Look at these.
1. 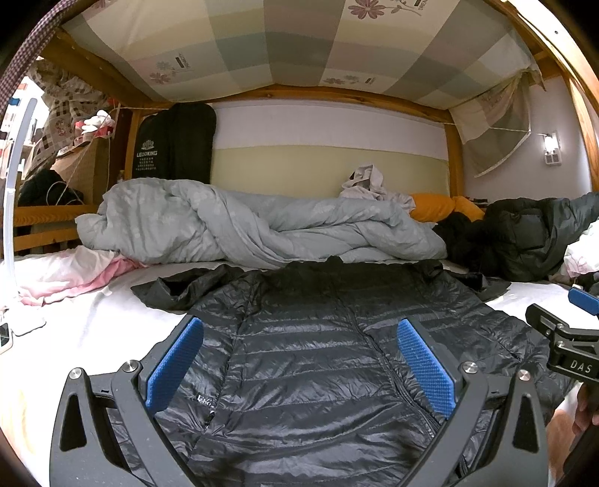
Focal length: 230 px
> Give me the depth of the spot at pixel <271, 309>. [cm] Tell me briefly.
38.5 centimetres.
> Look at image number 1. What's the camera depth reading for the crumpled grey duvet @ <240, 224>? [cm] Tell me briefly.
It's about 72.3 centimetres away.
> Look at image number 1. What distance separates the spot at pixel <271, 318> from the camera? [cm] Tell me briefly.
Roughly 34.8 centimetres.
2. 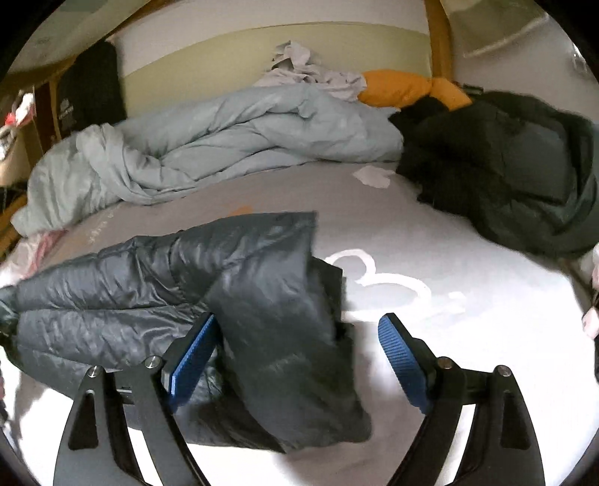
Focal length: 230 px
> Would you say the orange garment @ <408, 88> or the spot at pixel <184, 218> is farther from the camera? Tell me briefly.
The orange garment @ <408, 88> is the more distant one.
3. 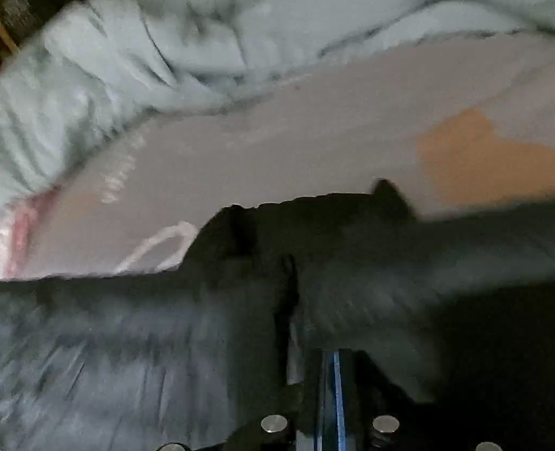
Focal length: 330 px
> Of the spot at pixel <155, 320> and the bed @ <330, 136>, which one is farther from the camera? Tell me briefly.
It would be the bed @ <330, 136>.
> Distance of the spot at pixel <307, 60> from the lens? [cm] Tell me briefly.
Close to 38.8 centimetres.
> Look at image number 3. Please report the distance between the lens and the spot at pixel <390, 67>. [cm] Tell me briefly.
Depth: 35.4 centimetres.
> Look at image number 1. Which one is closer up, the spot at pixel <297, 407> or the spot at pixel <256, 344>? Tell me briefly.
The spot at pixel <297, 407>, it seems.
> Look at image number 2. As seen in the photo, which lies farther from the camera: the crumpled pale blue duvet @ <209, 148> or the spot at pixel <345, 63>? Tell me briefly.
The farther one is the spot at pixel <345, 63>.
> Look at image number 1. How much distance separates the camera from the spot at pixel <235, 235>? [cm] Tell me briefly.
72.4 centimetres from the camera.
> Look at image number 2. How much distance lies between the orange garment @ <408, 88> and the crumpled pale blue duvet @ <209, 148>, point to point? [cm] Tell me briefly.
Straight line: 70.0 centimetres.
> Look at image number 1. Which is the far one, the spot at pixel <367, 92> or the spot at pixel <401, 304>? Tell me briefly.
That would be the spot at pixel <367, 92>.
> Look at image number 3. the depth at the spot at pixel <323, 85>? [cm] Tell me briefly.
It's about 38.0 centimetres away.
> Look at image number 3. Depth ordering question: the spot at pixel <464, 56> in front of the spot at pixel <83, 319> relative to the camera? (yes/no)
No
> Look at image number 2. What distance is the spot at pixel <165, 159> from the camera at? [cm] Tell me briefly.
The spot at pixel <165, 159> sits about 53.6 centimetres away.
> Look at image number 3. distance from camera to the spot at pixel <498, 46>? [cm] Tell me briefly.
Approximately 31.6 centimetres.
